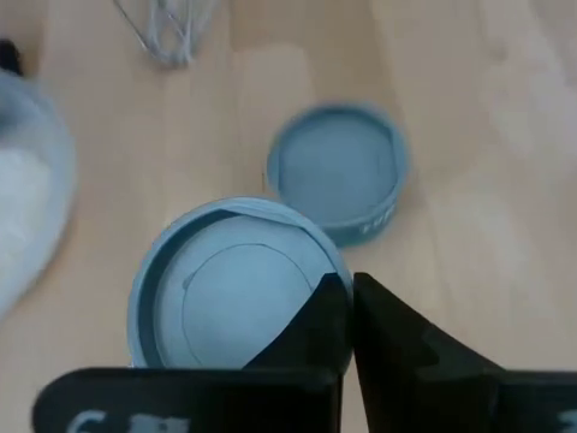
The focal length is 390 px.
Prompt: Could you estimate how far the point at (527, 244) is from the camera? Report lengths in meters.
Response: 0.18 m.

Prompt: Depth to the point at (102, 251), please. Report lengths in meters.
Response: 0.22 m.

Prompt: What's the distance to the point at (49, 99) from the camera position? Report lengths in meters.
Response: 0.27 m.

